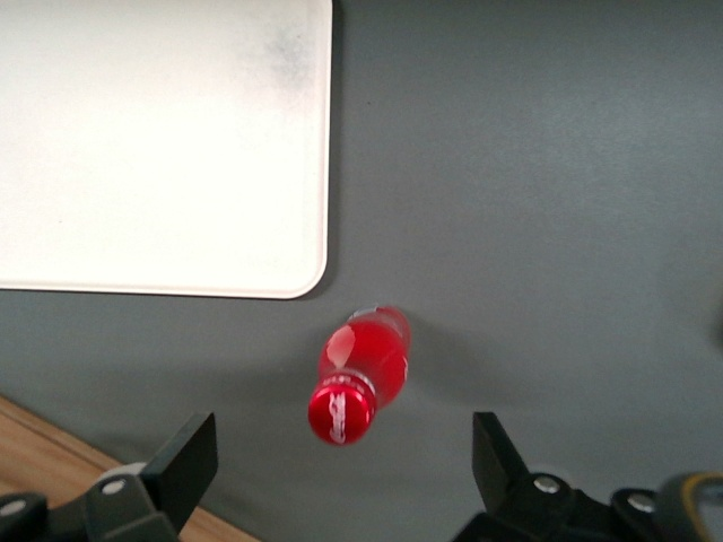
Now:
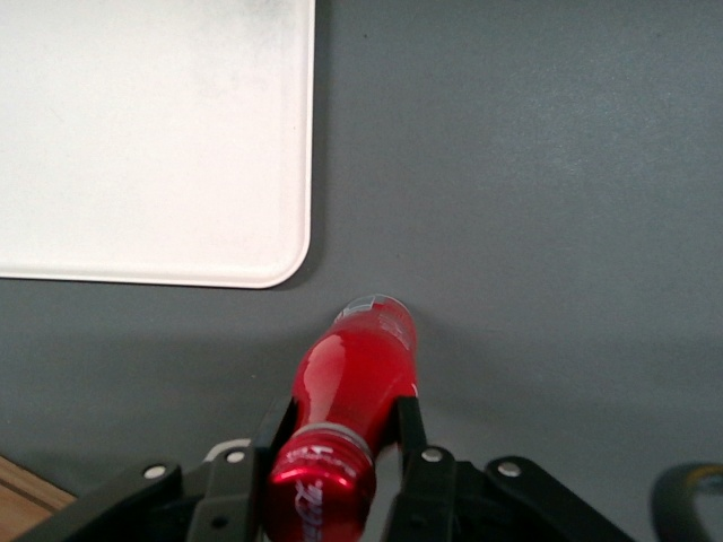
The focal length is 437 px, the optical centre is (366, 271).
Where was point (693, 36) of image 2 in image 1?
[617, 104]
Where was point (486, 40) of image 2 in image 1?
[462, 106]
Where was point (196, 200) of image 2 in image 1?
[236, 229]
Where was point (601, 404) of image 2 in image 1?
[558, 389]
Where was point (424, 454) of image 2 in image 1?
on the gripper
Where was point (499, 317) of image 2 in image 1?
[476, 320]
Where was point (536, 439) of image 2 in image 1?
[507, 418]
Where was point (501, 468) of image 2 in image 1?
on the gripper
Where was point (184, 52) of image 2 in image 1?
[228, 115]
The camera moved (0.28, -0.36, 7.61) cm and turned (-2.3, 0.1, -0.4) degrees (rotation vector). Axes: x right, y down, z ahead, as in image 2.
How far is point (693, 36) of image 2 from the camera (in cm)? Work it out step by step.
Match in image 1: (617, 104)
Lens distortion: small
Corrected for the turn = (617, 104) rotated by (2.3, -0.1, 0.4) degrees = (621, 86)
Shift in x = 621 - 693 = -72 px
Pixels from centre = 621 - 366 = 255 px
Depth = (focal length · move right - pixels from centre · move ahead) / shift = (437 · 0.28 - 255 · 7.61) / (-72) = (122.36 - 1940.55) / (-72) = -1818.19 / (-72) = 25.3 cm
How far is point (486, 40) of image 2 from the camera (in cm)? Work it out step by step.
Match in image 1: (462, 106)
Lens distortion: small
Corrected for the turn = (462, 106) rotated by (2.3, -0.1, 0.4) degrees = (464, 86)
Shift in y = 86 - 40 = 46 px
Pixels from centre = 86 - 271 = -185 px
Depth = (focal length · move down - pixels from centre · move ahead) / shift = (437 · (-0.36) - (-185) · 7.61) / 46 = (-157.32 - (-1407.85)) / 46 = 1250.53 / 46 = 27.2 cm
